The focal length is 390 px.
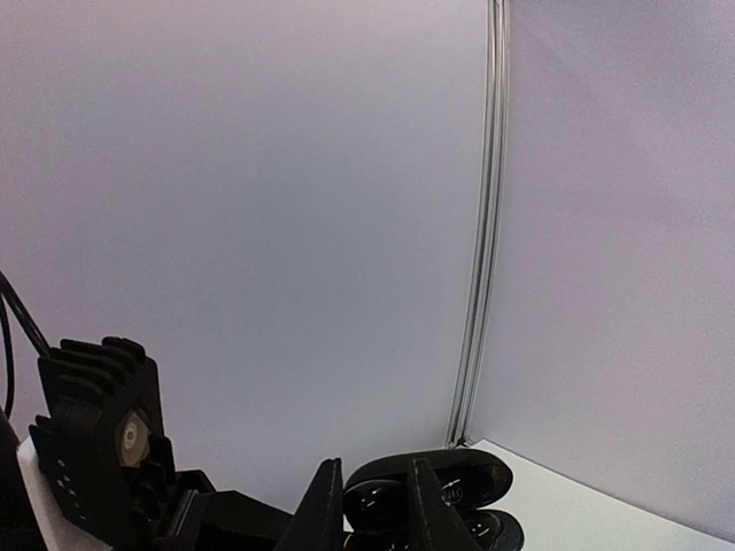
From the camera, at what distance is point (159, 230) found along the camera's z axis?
0.373 metres

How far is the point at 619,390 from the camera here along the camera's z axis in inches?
20.98

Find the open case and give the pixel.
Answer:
[448, 476]

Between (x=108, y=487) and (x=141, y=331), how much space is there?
1.203 ft

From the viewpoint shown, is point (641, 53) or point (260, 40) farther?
point (641, 53)

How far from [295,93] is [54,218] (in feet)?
1.025

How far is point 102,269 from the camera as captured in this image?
33.9 cm

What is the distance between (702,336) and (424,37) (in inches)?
25.11

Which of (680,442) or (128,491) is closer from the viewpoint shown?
(128,491)

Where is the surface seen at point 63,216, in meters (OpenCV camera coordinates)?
(-0.303, -0.057, 0.304)

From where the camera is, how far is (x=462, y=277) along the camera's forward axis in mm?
706

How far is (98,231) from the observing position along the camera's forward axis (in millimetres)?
330

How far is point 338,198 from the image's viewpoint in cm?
51.1

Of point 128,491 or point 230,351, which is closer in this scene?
point 128,491

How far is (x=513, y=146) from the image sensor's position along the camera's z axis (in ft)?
2.179

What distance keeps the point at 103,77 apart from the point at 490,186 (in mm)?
633

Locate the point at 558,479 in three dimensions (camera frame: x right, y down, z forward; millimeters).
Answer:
(344, 373, 590)

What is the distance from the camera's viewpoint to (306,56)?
44.1 cm
